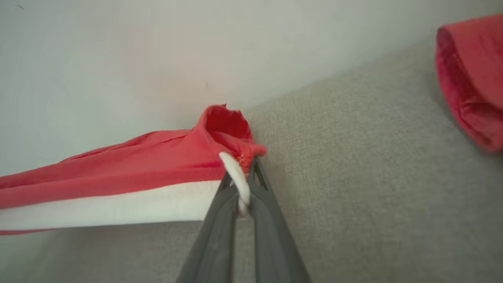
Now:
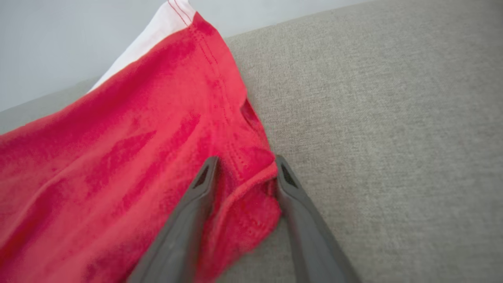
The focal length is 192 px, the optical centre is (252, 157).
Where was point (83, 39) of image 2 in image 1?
[111, 132]
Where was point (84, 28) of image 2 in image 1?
[112, 124]
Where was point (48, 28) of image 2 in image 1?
[85, 126]
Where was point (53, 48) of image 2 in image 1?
[89, 140]
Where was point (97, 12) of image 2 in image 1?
[122, 113]
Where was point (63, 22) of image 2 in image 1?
[97, 122]
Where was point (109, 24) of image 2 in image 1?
[131, 120]
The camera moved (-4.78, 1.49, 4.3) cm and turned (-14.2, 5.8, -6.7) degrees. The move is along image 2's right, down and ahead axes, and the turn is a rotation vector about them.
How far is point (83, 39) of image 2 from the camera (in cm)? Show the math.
Match in image 1: (111, 132)
Lens distortion: too large to triangulate
Estimated depth ≈ 33.9 cm
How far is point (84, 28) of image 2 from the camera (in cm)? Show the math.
Match in image 1: (112, 124)
Lens distortion: too large to triangulate
Estimated depth ≈ 32.0 cm
